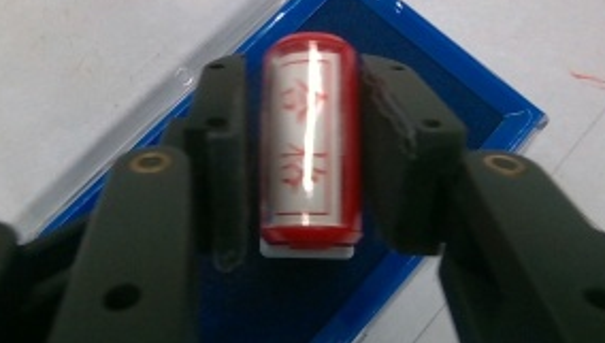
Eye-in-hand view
Prompt: Please report the distance between the lens and the tray at (459, 75).
Response: 144 mm

Prompt: Could you check which is nearer to the camera, point (578, 190) or the red-and-white stamp at (309, 143)?
Response: the red-and-white stamp at (309, 143)

Prompt: How do point (380, 318) and point (205, 184) compare, which is closer to the camera?
Response: point (205, 184)

Prompt: In this picture, how far from the camera is point (126, 120)?
Response: 152 mm

